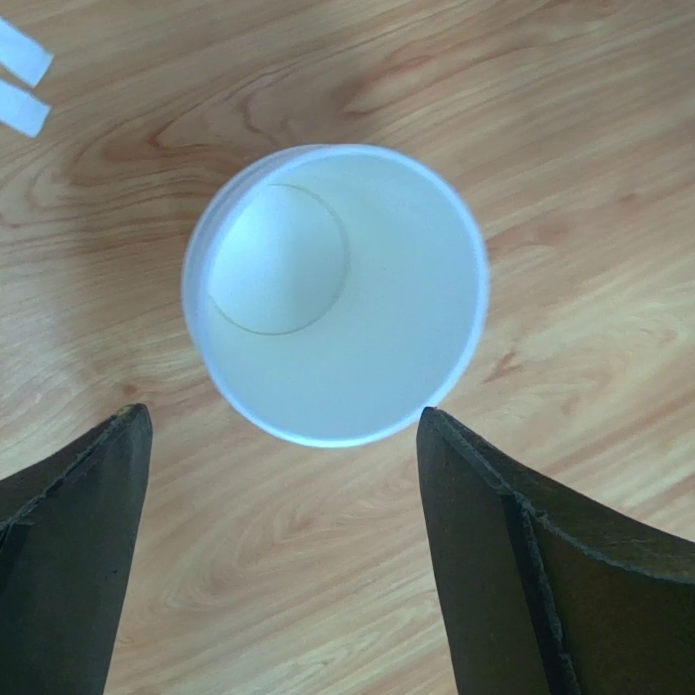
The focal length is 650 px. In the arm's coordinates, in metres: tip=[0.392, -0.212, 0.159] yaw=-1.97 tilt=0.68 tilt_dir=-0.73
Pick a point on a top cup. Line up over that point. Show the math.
Top cup: at (338, 271)
Spot straight below the gripper: (242, 367)
Error right in the image: about 0.058 m
Error up in the image: about 0.019 m
Image right, in the arm's axes = (cos(yaw), sin(yaw)) = (cos(-1.97), sin(-1.97)) = (-0.389, -0.921)
Image up, in the arm's axes = (-sin(yaw), cos(yaw)) = (0.921, -0.389)
Move = error right * image right + error up * image up = 0.058 * (-0.389, -0.921) + 0.019 * (0.921, -0.389) = (-0.005, -0.061) m
Target = tip + move = (0.392, -0.212) + (-0.005, -0.061) = (0.387, -0.273) m
Distance to move = sqrt((-0.005)^2 + (-0.061)^2) = 0.061 m
Lined up before the move (within 0.02 m)? 0.061 >= 0.02, so no
